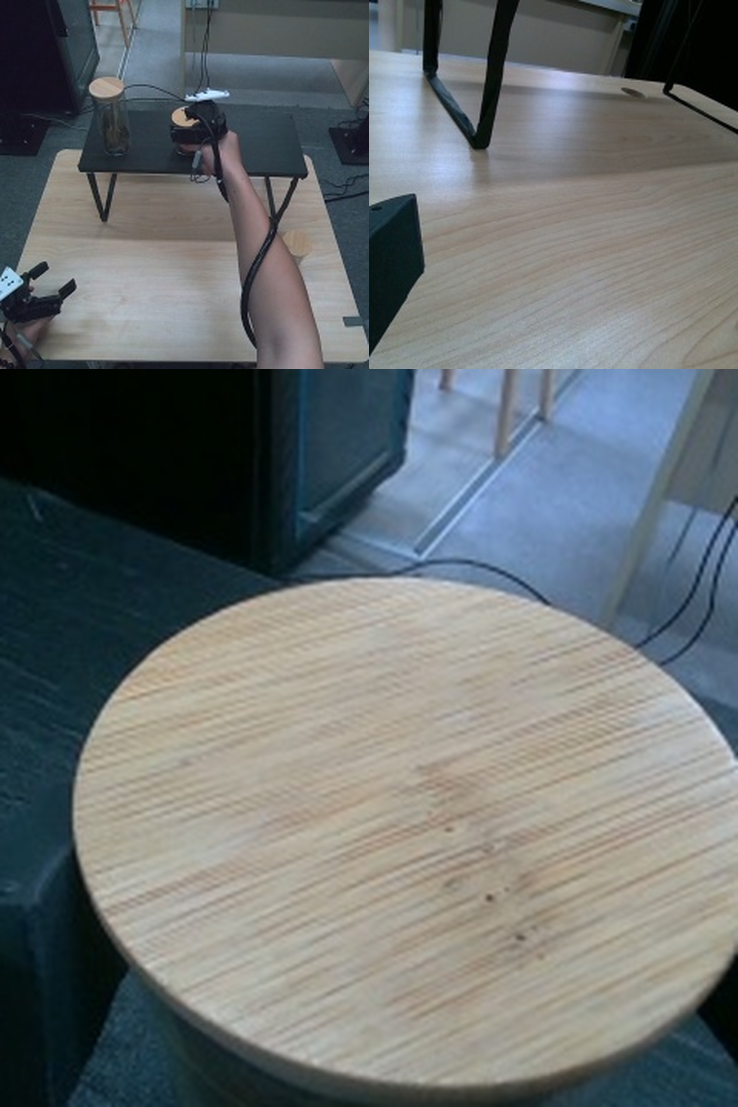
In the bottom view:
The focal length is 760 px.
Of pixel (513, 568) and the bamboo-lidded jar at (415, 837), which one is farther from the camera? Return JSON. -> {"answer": "pixel (513, 568)"}
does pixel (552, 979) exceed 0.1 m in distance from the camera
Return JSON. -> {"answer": false}
